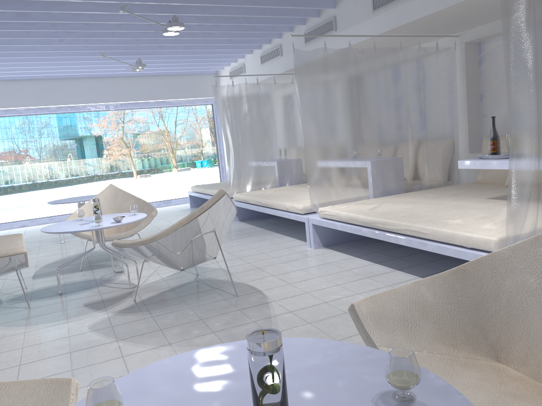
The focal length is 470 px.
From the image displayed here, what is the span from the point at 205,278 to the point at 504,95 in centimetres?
359

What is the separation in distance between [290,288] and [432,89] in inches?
114

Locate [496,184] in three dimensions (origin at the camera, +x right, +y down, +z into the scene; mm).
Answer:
(2250, -182, 4679)

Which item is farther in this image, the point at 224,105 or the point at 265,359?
the point at 224,105

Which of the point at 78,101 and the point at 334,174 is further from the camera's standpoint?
the point at 78,101

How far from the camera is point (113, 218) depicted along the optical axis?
366 cm

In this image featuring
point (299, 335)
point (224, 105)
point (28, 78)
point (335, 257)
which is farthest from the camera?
point (28, 78)

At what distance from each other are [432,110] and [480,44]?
2.96ft

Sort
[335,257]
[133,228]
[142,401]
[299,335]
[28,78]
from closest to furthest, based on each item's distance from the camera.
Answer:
[142,401]
[299,335]
[335,257]
[133,228]
[28,78]

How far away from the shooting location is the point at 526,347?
4.90ft

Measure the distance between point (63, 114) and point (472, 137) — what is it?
7961 mm

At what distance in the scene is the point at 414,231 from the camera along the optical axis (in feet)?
10.4

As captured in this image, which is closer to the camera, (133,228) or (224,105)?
(133,228)

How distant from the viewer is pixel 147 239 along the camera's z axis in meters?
3.07

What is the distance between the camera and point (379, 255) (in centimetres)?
398

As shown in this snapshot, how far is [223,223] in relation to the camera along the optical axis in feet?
11.0

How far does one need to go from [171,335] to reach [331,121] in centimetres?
263

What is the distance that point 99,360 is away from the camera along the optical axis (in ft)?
8.06

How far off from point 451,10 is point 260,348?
13.4 ft

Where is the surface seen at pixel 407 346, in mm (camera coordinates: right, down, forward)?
(444, 468, 1529)

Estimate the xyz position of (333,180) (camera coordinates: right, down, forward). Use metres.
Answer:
(0.61, -0.22, 4.53)

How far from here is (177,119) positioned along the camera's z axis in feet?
34.9

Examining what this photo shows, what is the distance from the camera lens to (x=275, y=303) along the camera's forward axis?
3.05 metres
